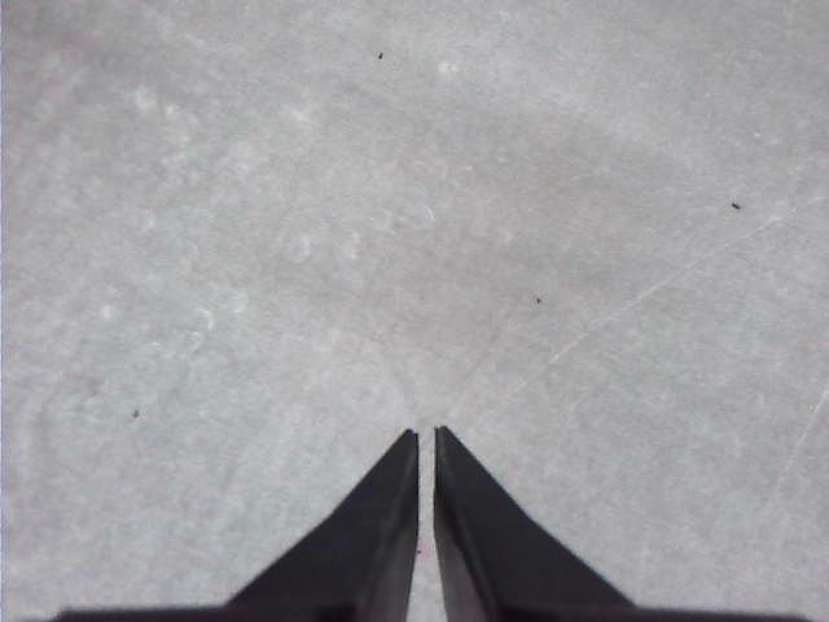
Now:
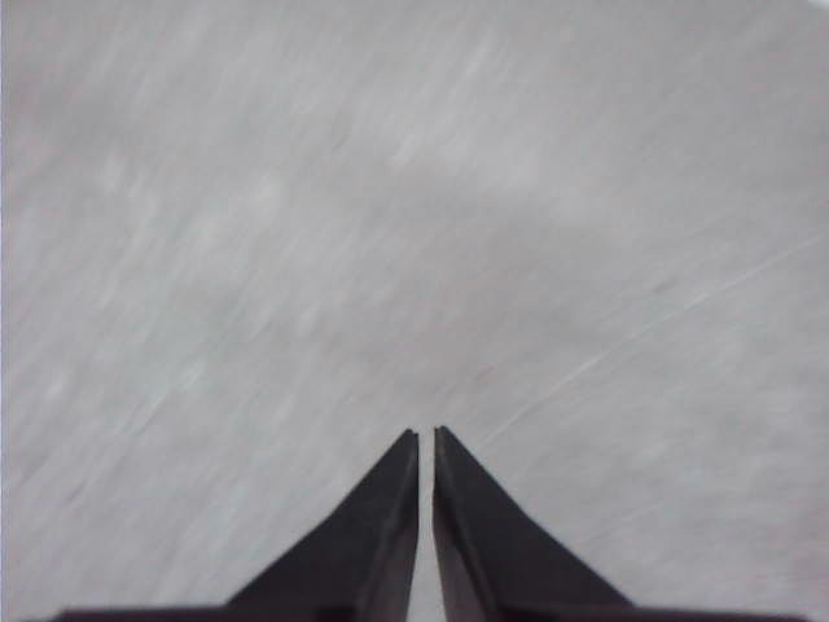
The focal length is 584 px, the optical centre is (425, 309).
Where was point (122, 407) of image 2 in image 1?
[168, 338]
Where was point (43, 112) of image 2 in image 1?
[70, 33]
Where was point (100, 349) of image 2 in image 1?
[143, 279]
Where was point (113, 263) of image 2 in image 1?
[150, 192]
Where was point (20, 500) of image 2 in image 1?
[74, 429]
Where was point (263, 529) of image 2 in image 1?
[313, 457]
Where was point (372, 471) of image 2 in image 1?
on the gripper
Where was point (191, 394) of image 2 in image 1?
[235, 325]
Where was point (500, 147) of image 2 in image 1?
[553, 57]
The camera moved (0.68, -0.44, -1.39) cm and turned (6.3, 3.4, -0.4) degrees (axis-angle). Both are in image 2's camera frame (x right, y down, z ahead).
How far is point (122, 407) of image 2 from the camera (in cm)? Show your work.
In image 1: (168, 338)
Lens distortion: small
Without the rotation = (168, 338) rotated by (-6.3, -3.4, 0.4) degrees = (122, 403)
Shift in y = 403 - 407 = -4 px, too small to triangulate
Depth ≈ 31.1 cm
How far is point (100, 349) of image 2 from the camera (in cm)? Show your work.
In image 1: (143, 279)
Lens distortion: small
Without the rotation = (143, 279) rotated by (-6.3, -3.4, 0.4) degrees = (99, 341)
Shift in y = 341 - 349 = -8 px, too small to triangulate
Depth ≈ 31.9 cm
